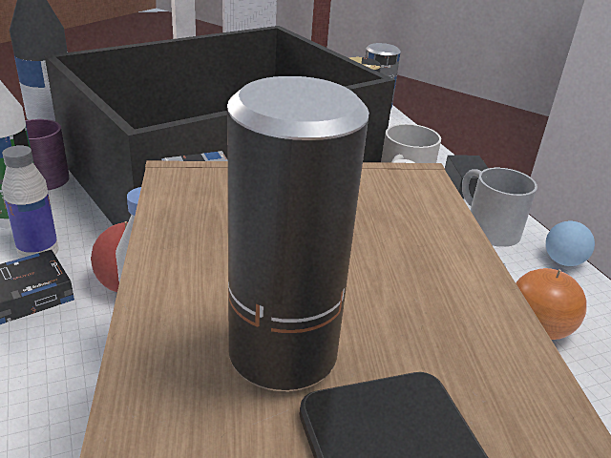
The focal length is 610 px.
Q: am i right that the can at (290, 225) is further from camera than the point at (435, 209)
A: No.
Q: For my depth test, please say which of the mug at (498, 206) and the point at (578, 197) is the farther object.
A: The point at (578, 197), by depth.
Q: the depth at the ball at (570, 243) (centimetres)?
A: It's roughly 77.5 cm from the lens.
Q: If you measured straight from the ball at (570, 243) to the can at (290, 225) with a ruler, what would you get (centimetres)?
A: Approximately 64.7 cm.
Q: Please report the distance between the lens and the bottle at (28, 203). Use centimetres.
A: 70.0 cm.
